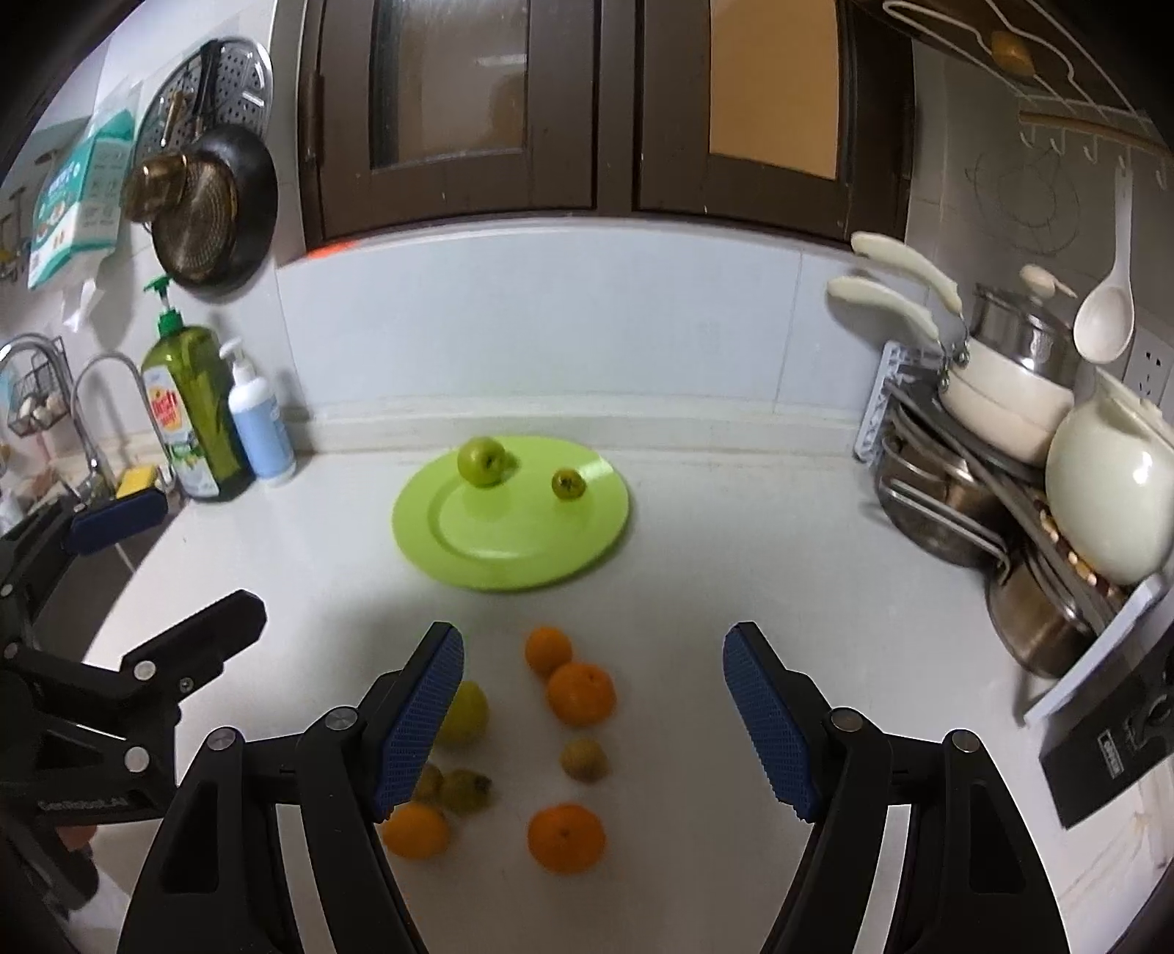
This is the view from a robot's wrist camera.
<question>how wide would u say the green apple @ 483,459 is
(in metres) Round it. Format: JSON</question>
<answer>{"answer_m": 0.05}</answer>
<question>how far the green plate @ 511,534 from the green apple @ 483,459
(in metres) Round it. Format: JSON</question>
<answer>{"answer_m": 0.08}</answer>
